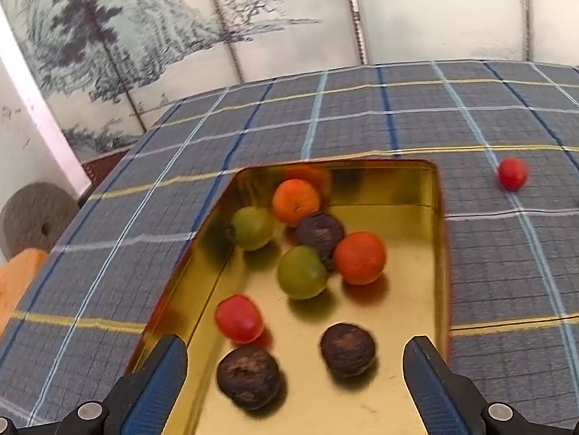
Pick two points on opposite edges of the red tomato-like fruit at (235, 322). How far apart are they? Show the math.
Actual size ~ 2.9 cm
Endpoints: (221, 332), (256, 308)
Apparent size = sqrt((256 - 221)**2 + (332 - 308)**2) = 42 px
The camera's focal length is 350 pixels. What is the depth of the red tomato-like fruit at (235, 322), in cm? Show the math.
Depth = focal length * actual size / apparent size = 350 * 2.9 / 42 = 24.2 cm
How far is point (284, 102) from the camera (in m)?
0.542
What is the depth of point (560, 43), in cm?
65.4
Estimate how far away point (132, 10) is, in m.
0.975
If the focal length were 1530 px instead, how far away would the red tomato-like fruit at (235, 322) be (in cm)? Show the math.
Depth = focal length * actual size / apparent size = 1530 * 2.9 / 42 = 105.6 cm
